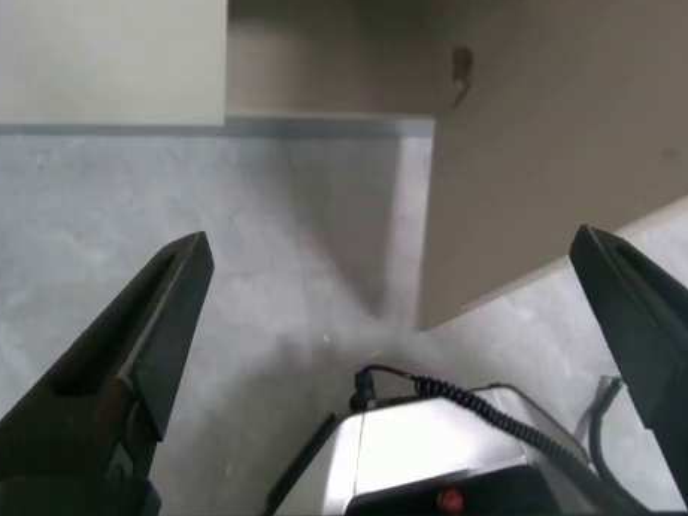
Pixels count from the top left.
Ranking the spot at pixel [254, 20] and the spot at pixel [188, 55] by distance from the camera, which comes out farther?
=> spot at pixel [254, 20]
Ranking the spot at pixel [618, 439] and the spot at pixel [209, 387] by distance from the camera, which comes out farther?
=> spot at pixel [618, 439]
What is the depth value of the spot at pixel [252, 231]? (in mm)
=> 845
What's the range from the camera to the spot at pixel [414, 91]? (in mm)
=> 852
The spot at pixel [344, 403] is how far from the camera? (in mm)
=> 802
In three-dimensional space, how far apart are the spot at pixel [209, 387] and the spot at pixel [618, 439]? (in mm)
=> 772
